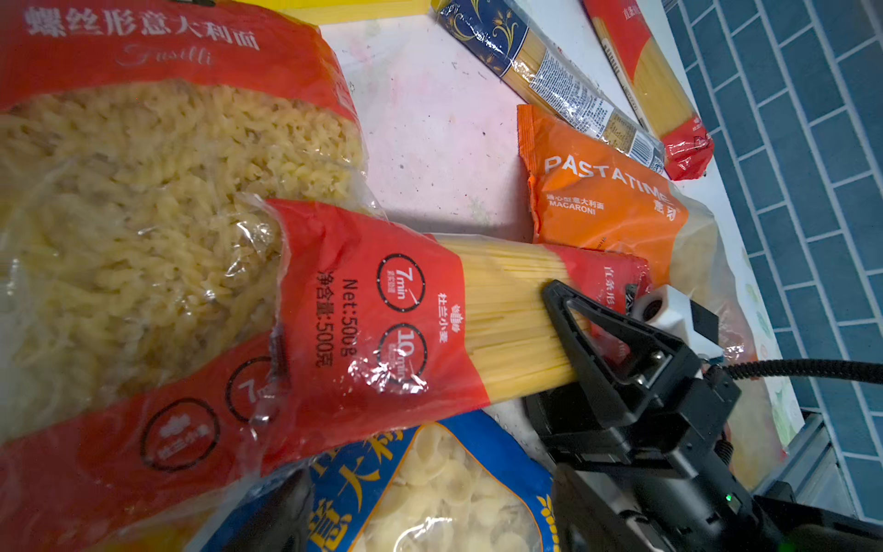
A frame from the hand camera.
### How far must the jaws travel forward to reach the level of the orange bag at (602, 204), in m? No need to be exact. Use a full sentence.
Measured along the approach axis, the fingertips are short of the orange bag at (602, 204) by 0.19 metres.

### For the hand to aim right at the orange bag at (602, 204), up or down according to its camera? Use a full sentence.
Seen from the hand camera, aiming at the orange bag at (602, 204) calls for a shift up.

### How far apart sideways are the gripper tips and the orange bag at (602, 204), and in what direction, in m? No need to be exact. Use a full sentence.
The off-center distance of the orange bag at (602, 204) from the gripper centerline is 0.14 metres right.

